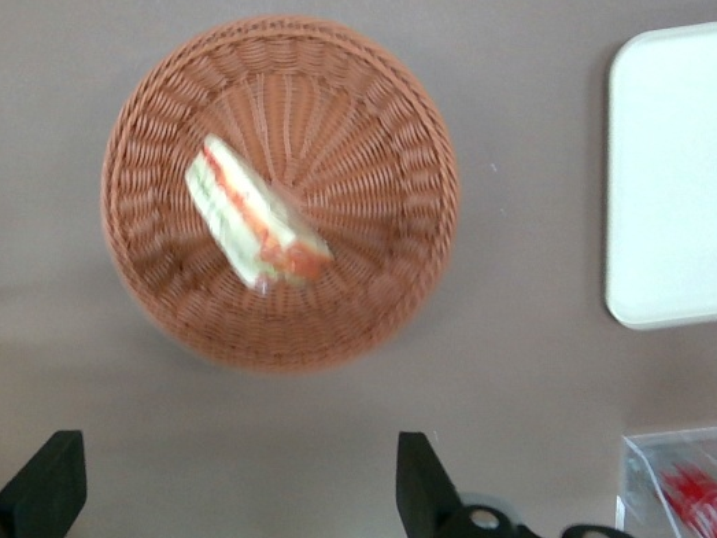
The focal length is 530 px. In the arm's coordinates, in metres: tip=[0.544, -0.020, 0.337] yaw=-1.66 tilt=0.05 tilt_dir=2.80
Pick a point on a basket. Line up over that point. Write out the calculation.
Basket: at (343, 132)
Going straight down, the gripper lands at: (269, 280)
Gap right in the picture ≈ 0.062 m
Gap up in the picture ≈ 0.105 m
Picture right, in the arm's axes = (cos(yaw), sin(yaw)) = (cos(-1.66), sin(-1.66)) = (-0.089, -0.996)
Picture up, in the arm's axes = (-sin(yaw), cos(yaw)) = (0.996, -0.089)
Move = gap right × picture right + gap up × picture up = 0.062 × (-0.089, -0.996) + 0.105 × (0.996, -0.089) = (0.099, -0.071) m
Goal = tip + move = (0.544, -0.020) + (0.099, -0.071) = (0.643, -0.091) m
Distance to move = √(0.099² + (-0.071)²) = 0.122 m
Already lined up (within 0.02 m)? 0.122 ≥ 0.02, so no
